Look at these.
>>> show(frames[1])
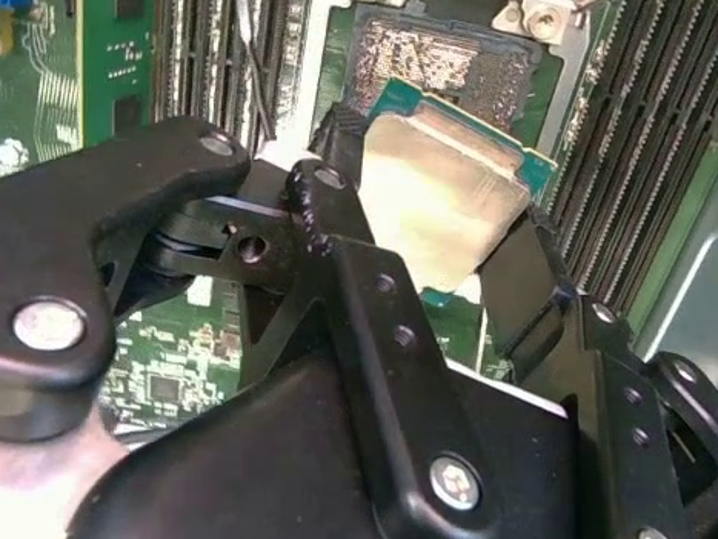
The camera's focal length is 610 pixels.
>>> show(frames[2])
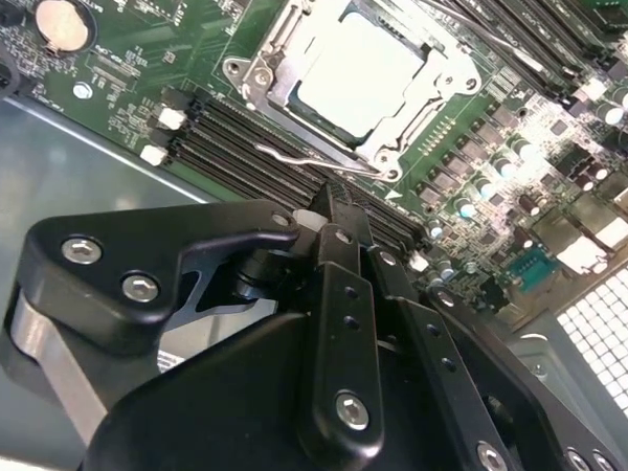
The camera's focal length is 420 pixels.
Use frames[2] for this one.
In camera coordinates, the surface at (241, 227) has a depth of 0.10 m.
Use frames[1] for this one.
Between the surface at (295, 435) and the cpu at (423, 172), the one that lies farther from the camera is the cpu at (423, 172).
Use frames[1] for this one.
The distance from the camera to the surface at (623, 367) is 0.10 m.
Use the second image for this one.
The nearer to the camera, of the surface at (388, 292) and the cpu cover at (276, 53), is the surface at (388, 292).
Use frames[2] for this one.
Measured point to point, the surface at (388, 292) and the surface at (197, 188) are 0.14 m apart.
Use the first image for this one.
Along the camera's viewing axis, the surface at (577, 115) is 0.17 m out.
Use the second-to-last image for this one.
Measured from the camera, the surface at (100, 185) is 0.08 m away.
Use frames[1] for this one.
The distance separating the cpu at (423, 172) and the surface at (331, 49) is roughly 0.05 m.
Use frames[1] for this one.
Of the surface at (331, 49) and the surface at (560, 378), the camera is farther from the surface at (331, 49).
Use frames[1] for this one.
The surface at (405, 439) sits 0.06 m from the camera.
